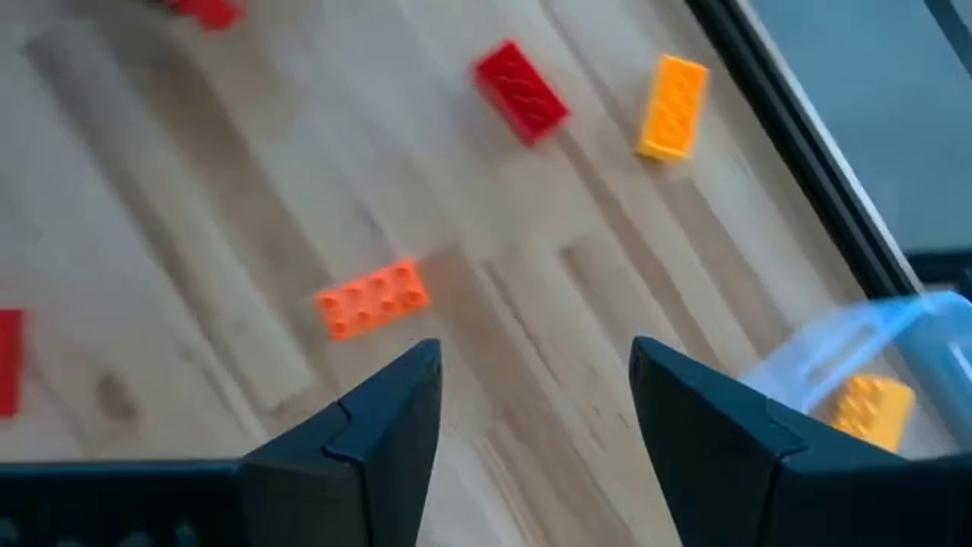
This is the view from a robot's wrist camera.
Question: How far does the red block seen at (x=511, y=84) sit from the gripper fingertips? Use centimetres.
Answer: 25.6 cm

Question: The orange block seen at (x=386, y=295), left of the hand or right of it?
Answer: left

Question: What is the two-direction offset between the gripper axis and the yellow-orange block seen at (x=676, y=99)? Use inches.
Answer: right: 4.4 in, up: 2.0 in

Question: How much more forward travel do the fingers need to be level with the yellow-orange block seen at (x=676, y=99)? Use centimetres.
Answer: 25.7 cm

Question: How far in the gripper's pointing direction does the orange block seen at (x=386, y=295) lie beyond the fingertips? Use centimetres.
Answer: 18.5 cm

